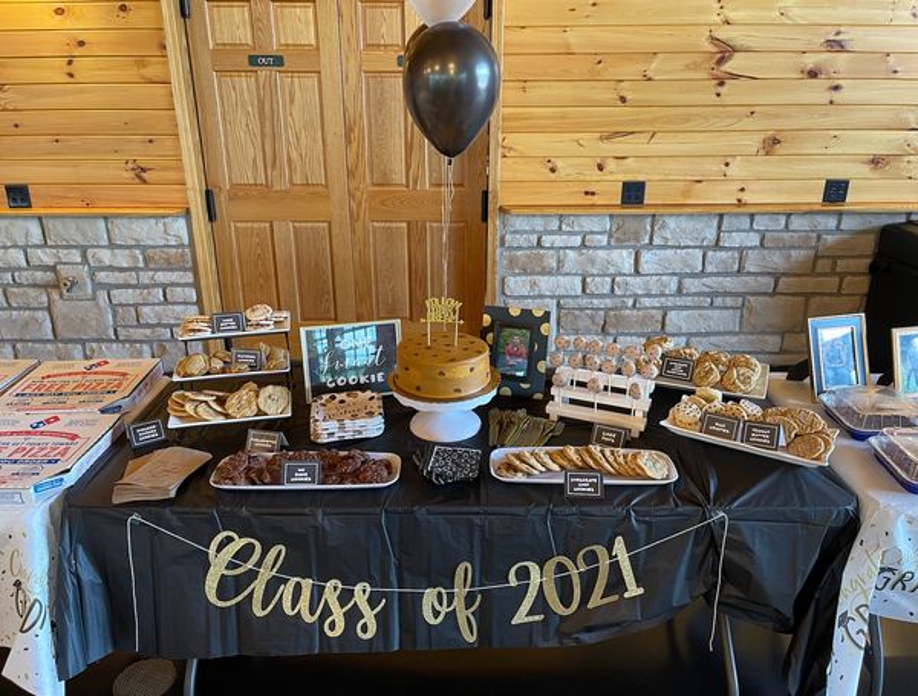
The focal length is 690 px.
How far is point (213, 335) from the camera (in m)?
1.85
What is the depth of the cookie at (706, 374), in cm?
186.0
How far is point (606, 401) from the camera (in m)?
1.75
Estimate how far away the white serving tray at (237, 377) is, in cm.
185.4
